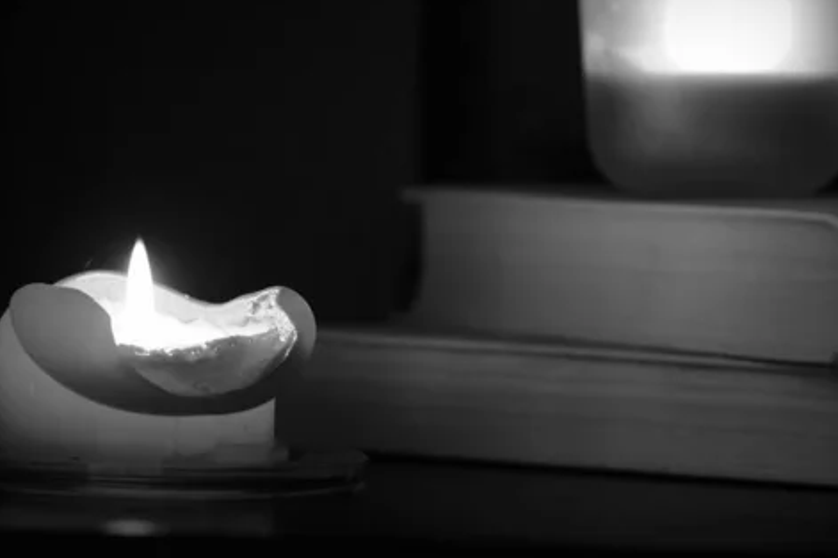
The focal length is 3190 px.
Query: How far from the camera would you say the white candle at pixel (x=146, y=375) is?
A. 789 millimeters
B. 1144 millimeters
Result: A.
Query: How far does the candle holder base lie from the point of view of this shot?
A. 788 millimeters
B. 369 millimeters
Result: A.
Query: What's the front-to-back distance from the spot at (x=555, y=455) to the spot at (x=111, y=162), relative to the camera?
A. 247 millimeters
B. 464 millimeters
C. 872 millimeters
D. 131 millimeters
Result: D.
Query: What's the depth to the glass candle holder?
A. 7052 millimeters
B. 3538 millimeters
C. 1775 millimeters
D. 891 millimeters
Result: D.
Query: Checking: how far is the spot at (x=230, y=326) from my camera right now?
A. 1740 millimeters
B. 823 millimeters
C. 389 millimeters
Result: B.
Query: Report the depth value at the spot at (x=68, y=446).
A. 2319 millimeters
B. 805 millimeters
C. 1366 millimeters
D. 474 millimeters
Result: B.
Query: Estimate, in the real 3D scene, the distance from the white candle at pixel (x=146, y=375) to the candle holder base at pixel (x=137, y=482). I need it in millimeters.
Result: 26 millimeters
